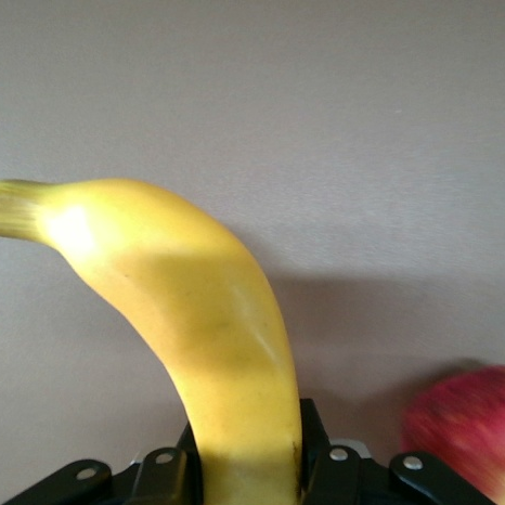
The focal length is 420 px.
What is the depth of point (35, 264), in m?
0.19
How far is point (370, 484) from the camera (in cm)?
11.0
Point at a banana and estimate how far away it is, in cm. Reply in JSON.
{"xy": [185, 282], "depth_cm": 10.0}
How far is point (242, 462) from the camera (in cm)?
11.3
